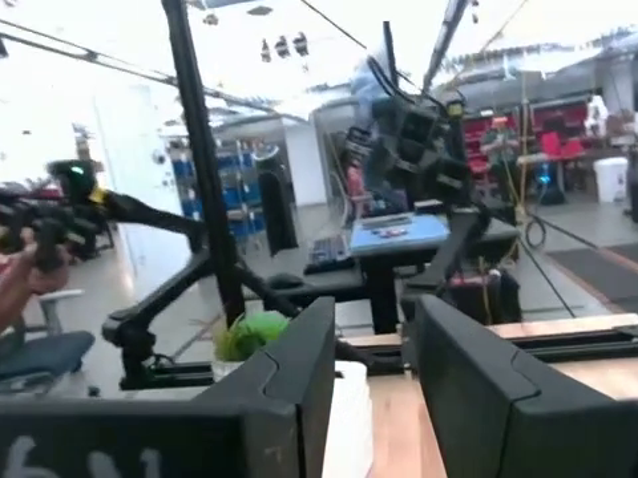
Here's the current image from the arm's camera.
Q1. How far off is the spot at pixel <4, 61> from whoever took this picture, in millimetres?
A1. 4471 mm

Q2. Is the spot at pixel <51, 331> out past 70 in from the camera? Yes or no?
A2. yes

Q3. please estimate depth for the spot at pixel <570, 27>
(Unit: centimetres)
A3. 442.6 cm

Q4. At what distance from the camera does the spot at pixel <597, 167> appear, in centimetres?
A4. 460.1 cm

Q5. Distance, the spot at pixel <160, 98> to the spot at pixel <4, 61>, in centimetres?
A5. 153.8 cm

